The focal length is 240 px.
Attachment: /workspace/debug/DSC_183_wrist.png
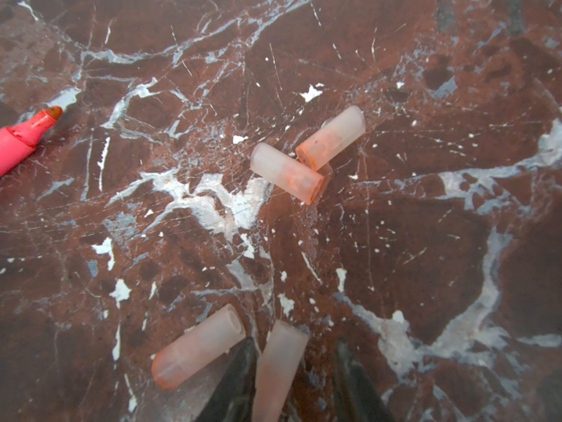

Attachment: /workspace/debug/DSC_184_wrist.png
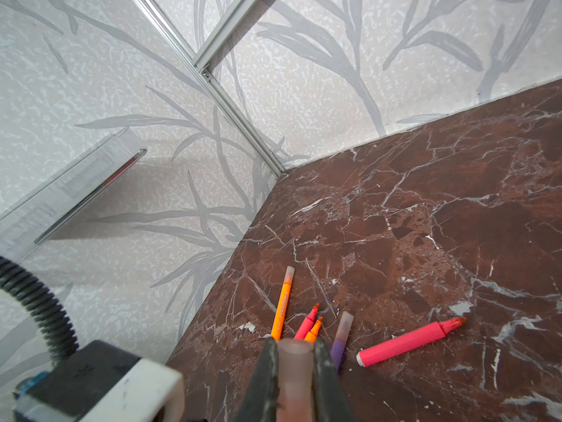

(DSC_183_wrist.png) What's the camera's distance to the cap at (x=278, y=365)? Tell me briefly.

9.7 cm or so.

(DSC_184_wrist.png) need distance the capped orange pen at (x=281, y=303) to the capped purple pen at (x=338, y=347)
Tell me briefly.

Approximately 13.4 cm.

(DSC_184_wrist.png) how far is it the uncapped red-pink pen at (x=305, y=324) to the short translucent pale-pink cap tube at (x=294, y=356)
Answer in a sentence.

The distance is about 29.5 cm.

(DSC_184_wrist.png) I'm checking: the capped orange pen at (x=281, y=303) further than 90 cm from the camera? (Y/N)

N.

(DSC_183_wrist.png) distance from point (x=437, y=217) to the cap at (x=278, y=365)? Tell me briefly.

Around 9.8 cm, point to point.

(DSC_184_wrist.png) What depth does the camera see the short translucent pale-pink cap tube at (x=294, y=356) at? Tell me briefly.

7.9 cm, roughly.

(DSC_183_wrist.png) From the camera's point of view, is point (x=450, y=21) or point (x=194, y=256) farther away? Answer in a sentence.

Point (x=450, y=21), it's more distant.

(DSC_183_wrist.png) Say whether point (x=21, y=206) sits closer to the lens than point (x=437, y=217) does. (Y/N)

N.

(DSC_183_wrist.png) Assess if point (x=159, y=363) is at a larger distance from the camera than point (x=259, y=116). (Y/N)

N.

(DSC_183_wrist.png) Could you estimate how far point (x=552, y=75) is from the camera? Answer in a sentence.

The depth is 12.8 cm.

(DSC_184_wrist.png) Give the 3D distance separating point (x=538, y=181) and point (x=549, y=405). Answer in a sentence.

That's roughly 23.0 cm.

